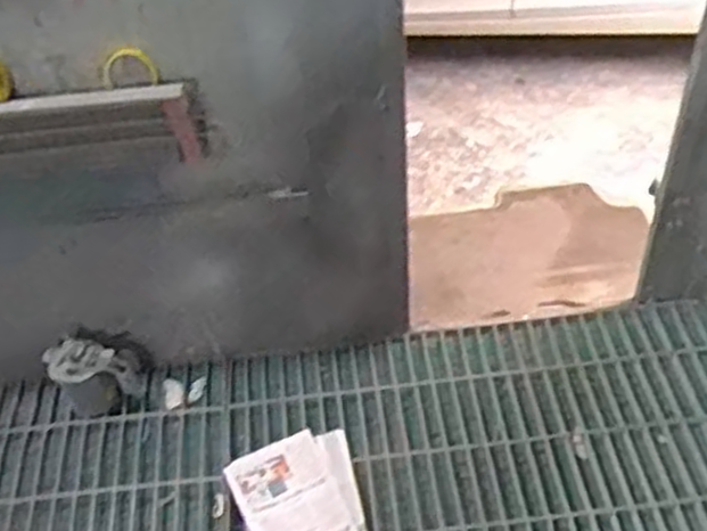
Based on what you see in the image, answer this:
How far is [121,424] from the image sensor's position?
1.95 metres

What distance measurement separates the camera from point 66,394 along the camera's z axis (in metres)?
1.99

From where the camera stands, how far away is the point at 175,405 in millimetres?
1952

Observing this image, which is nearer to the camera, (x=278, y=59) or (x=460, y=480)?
(x=278, y=59)

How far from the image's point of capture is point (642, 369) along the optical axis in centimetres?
192.8

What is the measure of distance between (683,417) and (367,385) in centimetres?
71.6

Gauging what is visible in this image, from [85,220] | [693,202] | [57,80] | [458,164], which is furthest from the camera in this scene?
[458,164]

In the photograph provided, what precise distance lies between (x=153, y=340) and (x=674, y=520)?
119.9cm

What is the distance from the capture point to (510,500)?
1.74m

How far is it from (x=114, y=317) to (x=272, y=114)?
0.62m

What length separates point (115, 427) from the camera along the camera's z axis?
1937 millimetres

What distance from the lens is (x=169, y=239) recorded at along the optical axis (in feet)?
5.72

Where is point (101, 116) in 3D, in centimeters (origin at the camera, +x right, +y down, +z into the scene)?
(-43.6, -25.7, 146.6)

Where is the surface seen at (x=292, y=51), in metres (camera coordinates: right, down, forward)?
(-0.111, -0.385, 1.522)

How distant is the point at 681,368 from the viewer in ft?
6.25

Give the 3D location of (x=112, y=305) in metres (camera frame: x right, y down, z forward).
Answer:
(-0.533, 0.090, 1.858)

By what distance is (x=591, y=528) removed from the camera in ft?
5.46

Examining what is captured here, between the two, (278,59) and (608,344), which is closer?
(278,59)

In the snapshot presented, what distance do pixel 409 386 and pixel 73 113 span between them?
3.183 feet

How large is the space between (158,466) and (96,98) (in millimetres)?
883

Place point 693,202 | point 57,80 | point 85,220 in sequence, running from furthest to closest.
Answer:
1. point 693,202
2. point 85,220
3. point 57,80

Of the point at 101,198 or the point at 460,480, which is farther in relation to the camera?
the point at 460,480

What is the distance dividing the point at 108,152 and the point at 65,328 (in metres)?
0.56
